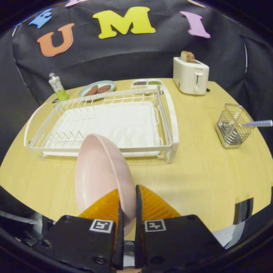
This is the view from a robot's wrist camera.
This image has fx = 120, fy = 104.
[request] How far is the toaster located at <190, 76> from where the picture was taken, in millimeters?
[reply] approx. 382 mm
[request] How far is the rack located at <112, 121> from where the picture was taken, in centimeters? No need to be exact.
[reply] approx. 37 cm
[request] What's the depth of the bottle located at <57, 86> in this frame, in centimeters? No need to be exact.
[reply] approx. 46 cm
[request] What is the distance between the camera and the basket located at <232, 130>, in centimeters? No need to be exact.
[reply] approx. 23 cm
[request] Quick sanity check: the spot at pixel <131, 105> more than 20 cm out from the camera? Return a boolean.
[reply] true
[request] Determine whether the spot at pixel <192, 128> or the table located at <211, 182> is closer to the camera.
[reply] the table located at <211, 182>
